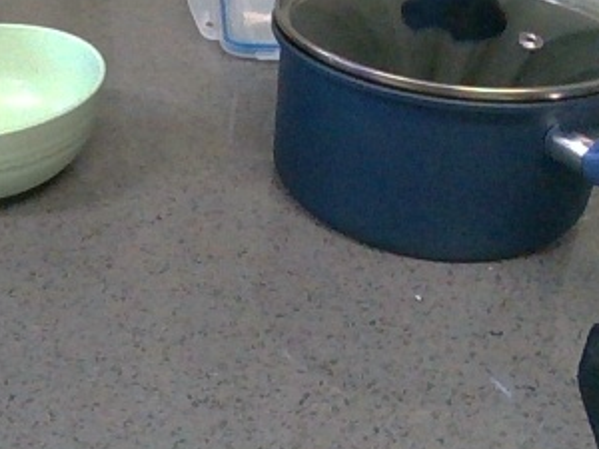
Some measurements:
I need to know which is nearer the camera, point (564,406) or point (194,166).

Point (564,406), by the look of it.

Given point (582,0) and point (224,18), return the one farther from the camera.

Point (224,18) is farther.

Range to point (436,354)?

It's roughly 326 mm from the lens.

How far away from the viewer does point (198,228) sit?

Roughly 380 mm from the viewpoint.

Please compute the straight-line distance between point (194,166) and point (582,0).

roughly 207 mm

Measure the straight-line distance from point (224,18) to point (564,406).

Around 361 mm, point to point.

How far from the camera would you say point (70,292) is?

It's 334 mm away.

